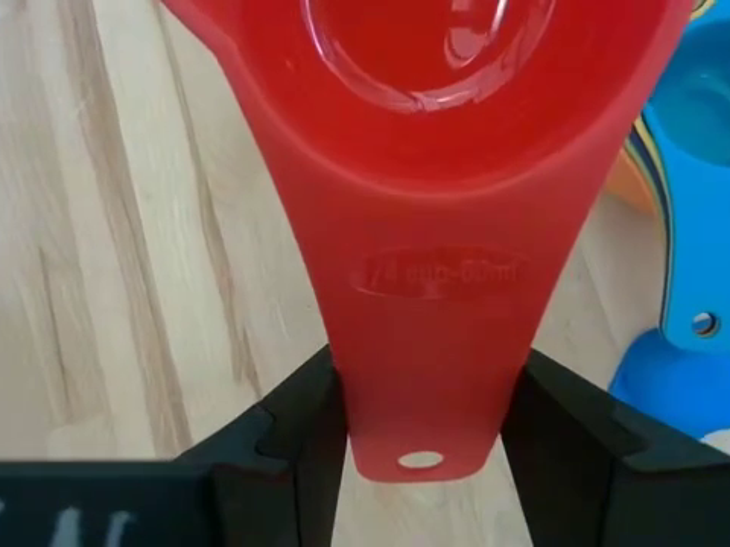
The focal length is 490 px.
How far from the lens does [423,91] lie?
0.232ft

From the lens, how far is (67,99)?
31.9 centimetres

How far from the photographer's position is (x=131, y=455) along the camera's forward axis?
0.284 meters

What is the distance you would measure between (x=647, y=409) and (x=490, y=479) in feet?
0.268

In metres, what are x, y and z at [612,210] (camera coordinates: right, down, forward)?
(0.126, -0.032, 0.251)

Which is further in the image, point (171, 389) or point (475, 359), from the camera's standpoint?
point (171, 389)

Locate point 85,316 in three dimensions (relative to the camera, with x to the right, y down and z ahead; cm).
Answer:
(-17.1, 2.7, 29.9)

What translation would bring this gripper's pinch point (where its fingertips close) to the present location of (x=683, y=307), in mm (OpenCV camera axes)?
(111, -6, 78)

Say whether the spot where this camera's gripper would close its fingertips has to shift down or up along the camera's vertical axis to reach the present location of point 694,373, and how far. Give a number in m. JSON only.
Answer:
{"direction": "down", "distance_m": 0.026}

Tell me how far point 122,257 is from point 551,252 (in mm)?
289

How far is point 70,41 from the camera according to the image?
1.063ft

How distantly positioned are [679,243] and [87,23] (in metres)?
0.366

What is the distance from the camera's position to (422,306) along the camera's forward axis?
0.244 ft

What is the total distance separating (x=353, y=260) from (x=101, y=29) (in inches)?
13.48

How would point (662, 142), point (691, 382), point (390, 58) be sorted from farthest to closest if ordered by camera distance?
point (691, 382)
point (662, 142)
point (390, 58)

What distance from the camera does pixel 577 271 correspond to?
251 mm

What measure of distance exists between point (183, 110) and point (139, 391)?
6.76 inches

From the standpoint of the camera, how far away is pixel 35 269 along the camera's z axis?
0.310 m

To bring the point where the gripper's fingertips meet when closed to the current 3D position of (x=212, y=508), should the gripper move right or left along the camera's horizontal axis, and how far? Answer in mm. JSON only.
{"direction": "left", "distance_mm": 22}

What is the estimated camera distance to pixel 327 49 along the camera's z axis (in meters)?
0.067

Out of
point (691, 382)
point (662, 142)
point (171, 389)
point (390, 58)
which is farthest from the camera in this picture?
point (171, 389)

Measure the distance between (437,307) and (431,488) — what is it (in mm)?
208

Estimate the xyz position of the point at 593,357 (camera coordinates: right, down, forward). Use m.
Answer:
(0.114, 0.042, 0.245)

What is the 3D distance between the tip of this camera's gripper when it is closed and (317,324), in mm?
168

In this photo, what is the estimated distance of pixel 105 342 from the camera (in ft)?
0.968

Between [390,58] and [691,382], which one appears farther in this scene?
[691,382]

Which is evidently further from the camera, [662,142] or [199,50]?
[199,50]
